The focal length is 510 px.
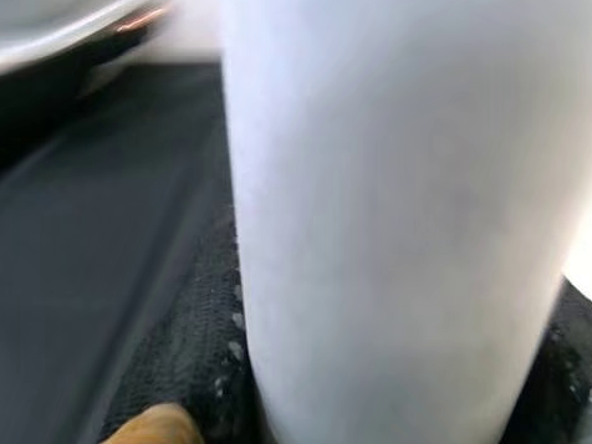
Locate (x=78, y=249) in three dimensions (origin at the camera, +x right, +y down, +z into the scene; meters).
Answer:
(-0.143, 0.018, 0.337)

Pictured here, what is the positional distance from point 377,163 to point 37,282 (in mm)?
318

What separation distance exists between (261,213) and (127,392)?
0.084 feet

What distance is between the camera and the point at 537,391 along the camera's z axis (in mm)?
61

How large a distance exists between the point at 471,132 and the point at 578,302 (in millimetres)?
34

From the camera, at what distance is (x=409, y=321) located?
53 mm

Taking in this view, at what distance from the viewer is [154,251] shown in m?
0.331

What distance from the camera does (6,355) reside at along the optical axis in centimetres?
27.5

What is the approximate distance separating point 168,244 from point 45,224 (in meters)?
0.097

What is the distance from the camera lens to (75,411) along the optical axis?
24.8 cm

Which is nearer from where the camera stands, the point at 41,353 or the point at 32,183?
the point at 41,353

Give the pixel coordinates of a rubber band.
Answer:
(143, 439)

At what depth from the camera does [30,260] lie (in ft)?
1.087

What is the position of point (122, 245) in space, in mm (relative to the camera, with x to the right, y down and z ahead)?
(-115, 15, 338)

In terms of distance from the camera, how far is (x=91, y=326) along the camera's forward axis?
0.943 feet

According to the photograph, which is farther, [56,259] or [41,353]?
[56,259]

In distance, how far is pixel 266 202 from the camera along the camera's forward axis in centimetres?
5.5

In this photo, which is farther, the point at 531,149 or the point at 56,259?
the point at 56,259
